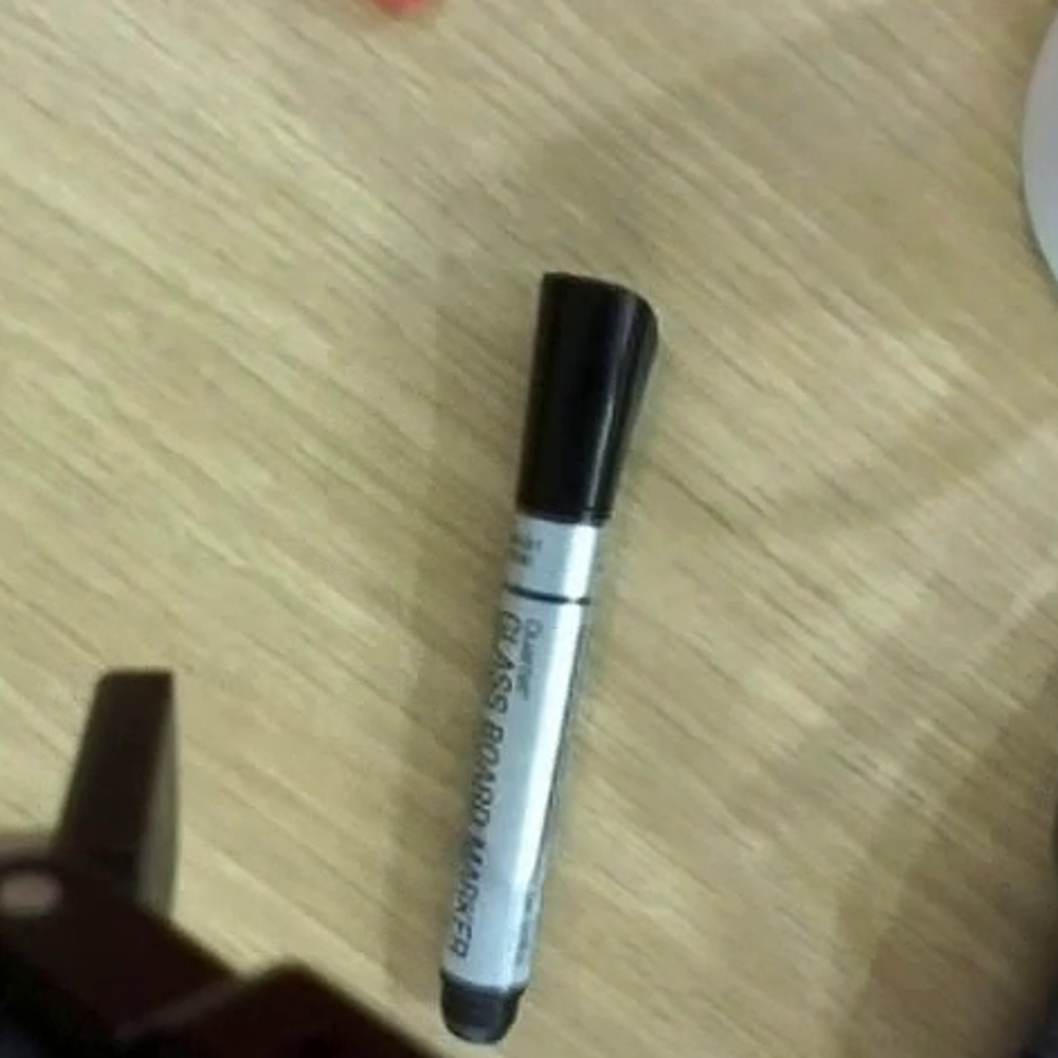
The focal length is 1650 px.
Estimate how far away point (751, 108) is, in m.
0.271
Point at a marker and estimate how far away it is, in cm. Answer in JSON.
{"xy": [596, 340], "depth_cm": 26.3}
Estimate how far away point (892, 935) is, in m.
0.299
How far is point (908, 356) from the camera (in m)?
0.279
